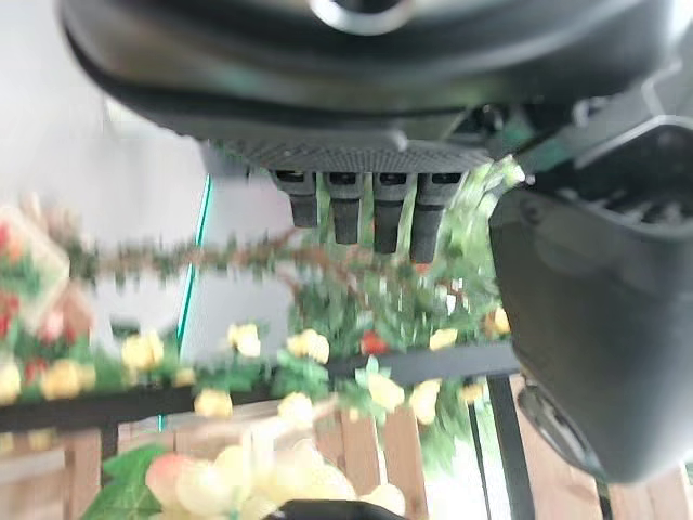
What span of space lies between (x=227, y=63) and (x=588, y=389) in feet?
0.29

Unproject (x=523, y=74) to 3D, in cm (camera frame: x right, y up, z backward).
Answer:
(2.3, 2.7, -4.6)

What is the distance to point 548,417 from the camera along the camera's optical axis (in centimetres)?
8.5

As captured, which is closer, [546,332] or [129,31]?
[129,31]

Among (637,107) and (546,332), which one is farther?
(546,332)

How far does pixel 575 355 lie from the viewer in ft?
0.22

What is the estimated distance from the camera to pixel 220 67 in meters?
0.04

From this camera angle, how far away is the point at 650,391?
2.36 inches

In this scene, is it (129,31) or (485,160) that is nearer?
(129,31)

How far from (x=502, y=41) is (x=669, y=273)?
0.138ft

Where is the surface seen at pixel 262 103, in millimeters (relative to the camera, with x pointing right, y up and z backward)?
(-15, 26, -52)

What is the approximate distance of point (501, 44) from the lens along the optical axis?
0.04 metres

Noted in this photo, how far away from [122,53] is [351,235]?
0.13 metres

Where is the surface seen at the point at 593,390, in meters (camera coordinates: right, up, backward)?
(0.048, -0.025, -0.068)

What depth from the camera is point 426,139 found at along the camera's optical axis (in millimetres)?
63

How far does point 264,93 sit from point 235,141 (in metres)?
0.02

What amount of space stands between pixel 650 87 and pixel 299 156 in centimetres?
6.6

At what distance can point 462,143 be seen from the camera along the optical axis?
63mm

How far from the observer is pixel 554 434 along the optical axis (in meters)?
0.09

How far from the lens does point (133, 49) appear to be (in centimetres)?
4.3
